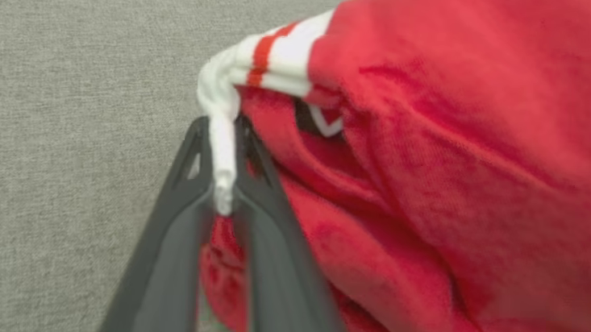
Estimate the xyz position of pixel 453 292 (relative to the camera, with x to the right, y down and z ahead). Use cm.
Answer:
(3.6, 2.9, 10.5)

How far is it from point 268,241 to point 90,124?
0.408 ft

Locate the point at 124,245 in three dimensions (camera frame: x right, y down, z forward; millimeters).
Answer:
(-63, 30, 142)

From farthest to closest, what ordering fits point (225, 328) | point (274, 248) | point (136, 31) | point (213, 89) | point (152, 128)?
point (136, 31) > point (152, 128) > point (225, 328) > point (213, 89) > point (274, 248)

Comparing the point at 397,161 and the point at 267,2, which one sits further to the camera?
the point at 267,2

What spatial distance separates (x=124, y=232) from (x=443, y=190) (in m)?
0.110

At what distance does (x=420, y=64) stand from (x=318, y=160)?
1.15 inches

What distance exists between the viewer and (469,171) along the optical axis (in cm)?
8.3

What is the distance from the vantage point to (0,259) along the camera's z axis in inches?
4.79

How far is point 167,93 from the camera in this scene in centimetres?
18.4

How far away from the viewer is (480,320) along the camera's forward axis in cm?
10.7

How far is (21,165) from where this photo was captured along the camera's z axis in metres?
0.138

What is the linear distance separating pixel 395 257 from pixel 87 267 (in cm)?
10.1

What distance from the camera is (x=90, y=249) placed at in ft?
0.445

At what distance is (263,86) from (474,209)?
0.049 m

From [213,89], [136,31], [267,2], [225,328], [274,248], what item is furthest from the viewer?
[267,2]

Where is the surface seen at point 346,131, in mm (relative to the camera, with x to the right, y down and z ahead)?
(11, -8, 89)

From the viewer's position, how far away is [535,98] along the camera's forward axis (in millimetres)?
83

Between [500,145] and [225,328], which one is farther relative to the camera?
[225,328]

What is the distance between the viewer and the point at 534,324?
0.335 ft

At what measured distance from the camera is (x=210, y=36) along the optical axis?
0.217 meters

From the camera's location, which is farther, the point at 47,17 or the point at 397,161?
the point at 47,17

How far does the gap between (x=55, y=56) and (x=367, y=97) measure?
161 millimetres
